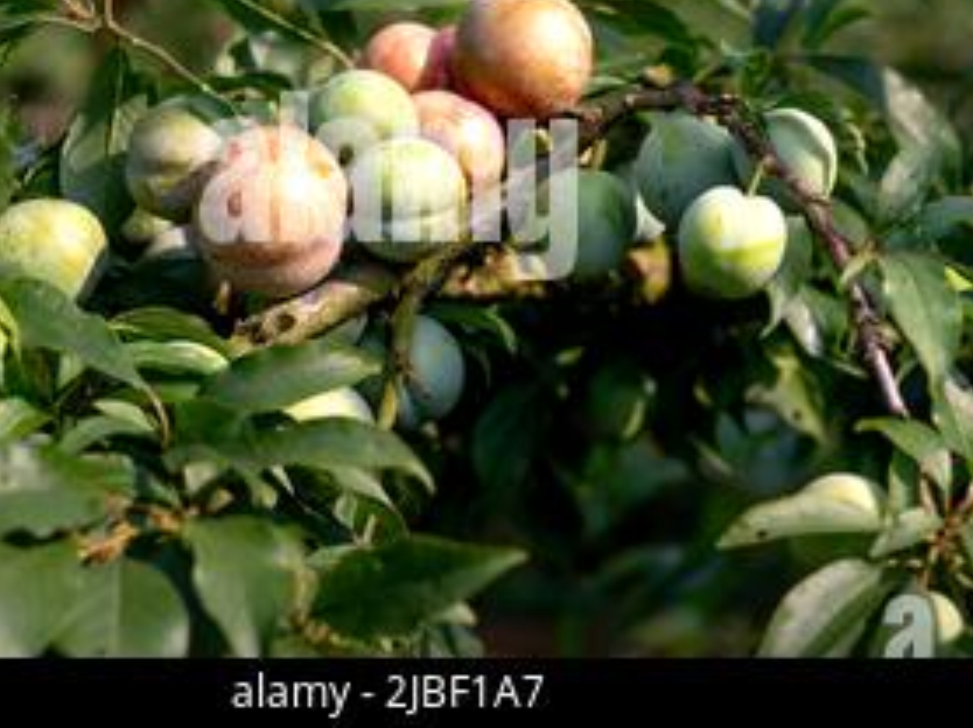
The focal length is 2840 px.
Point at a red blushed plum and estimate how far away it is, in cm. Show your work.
Location: (274, 211)
Opposite edges: (257, 295), (292, 127)
Apparent size = √((292 - 257)² + (295 - 127)²) = 172 px
True size ≈ 4.8 cm
Distance = focal length · true size / apparent size = 2840 · 4.8 / 172 = 79.3 cm
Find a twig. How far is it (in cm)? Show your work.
Location: (593, 131)
Opposite edges: (236, 334), (831, 208)
Apparent size = √((831 - 236)² + (334 - 208)²) = 608 px
True size ≈ 17.4 cm
Distance = focal length · true size / apparent size = 2840 · 17.4 / 608 = 81.3 cm
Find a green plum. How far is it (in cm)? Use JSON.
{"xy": [50, 246], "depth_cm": 79.3}
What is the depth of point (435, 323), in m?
0.844
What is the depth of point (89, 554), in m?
0.678
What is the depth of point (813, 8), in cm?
98.6
